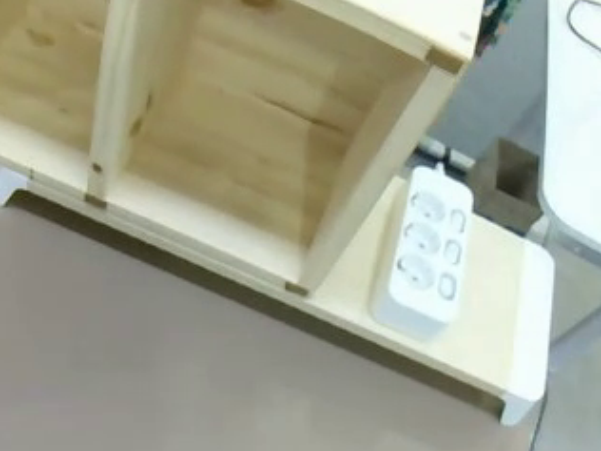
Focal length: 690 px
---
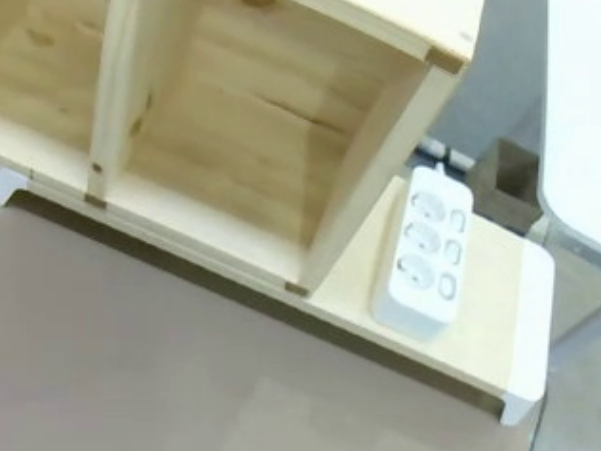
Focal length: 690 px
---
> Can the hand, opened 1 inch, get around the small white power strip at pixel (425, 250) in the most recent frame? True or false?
false
